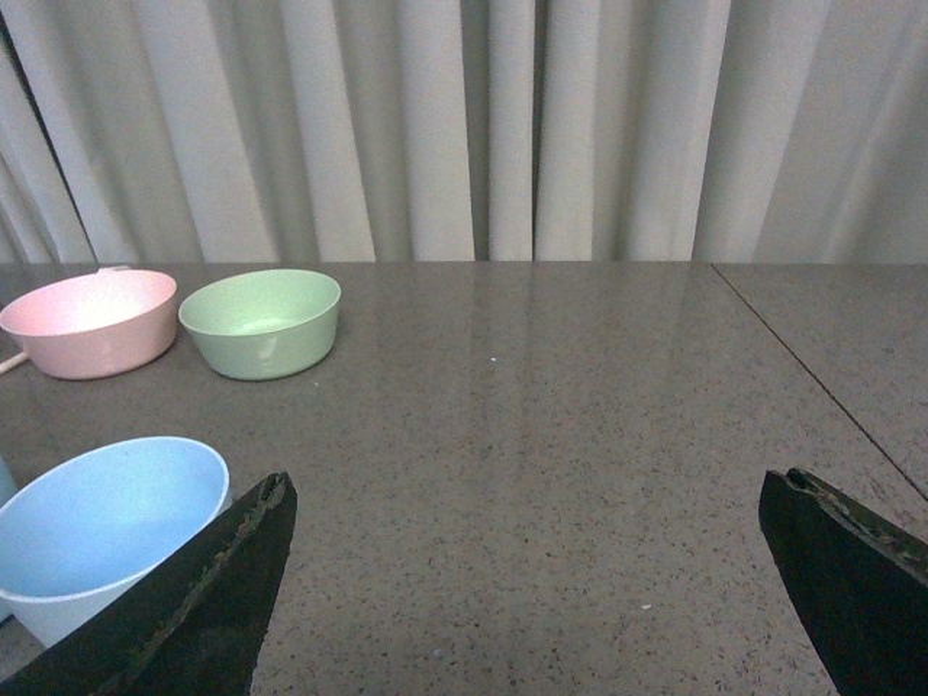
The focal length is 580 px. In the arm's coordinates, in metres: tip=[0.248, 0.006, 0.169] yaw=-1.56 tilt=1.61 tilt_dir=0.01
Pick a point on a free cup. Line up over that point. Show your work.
Free cup: pixel (109, 528)
Spot straight below the gripper: below the image
Offset right in the image ≈ -0.159 m
Offset up in the image ≈ 0.097 m
Image right, in the arm's axes = (cos(yaw), sin(yaw)) = (cos(-1.56), sin(-1.56)) = (0.011, -1.000)
Image up, in the arm's axes = (-sin(yaw), cos(yaw)) = (1.000, 0.011)
Move = offset right * image right + offset up * image up = -0.159 * (0.011, -1.000) + 0.097 * (1.000, 0.011) = (0.095, 0.160) m
New position = tip + move = (0.248, 0.006) + (0.095, 0.160) = (0.343, 0.166) m
Distance to move = sqrt(0.095^2 + 0.160^2) = 0.186 m
Lined up before moving (within 0.02 m)? 0.186 >= 0.02, so no
